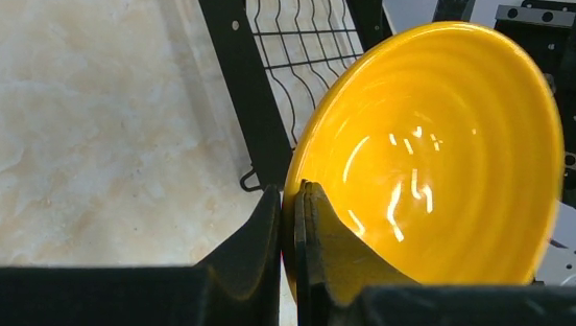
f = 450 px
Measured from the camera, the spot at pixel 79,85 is 0.34m away.
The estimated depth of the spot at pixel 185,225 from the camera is 0.38m.
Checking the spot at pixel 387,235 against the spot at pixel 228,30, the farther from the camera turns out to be the spot at pixel 228,30.
